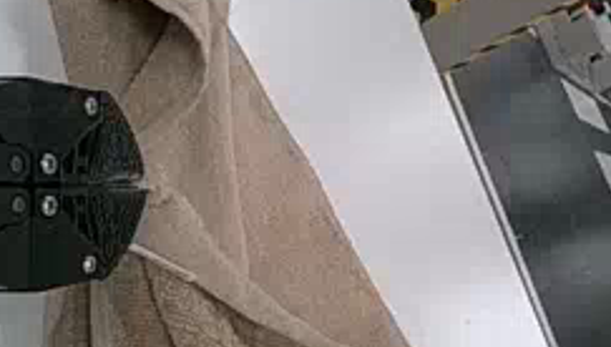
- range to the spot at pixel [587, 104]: 23.1 ft
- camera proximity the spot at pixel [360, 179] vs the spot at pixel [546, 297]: The spot at pixel [360, 179]
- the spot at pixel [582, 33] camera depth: 21.3 ft
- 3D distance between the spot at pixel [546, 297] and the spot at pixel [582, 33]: 15.1 ft
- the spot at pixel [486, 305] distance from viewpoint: 1.6 ft
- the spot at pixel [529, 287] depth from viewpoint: 9.7 ft
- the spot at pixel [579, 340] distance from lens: 10.5 ft
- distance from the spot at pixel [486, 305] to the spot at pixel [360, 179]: 0.6 ft
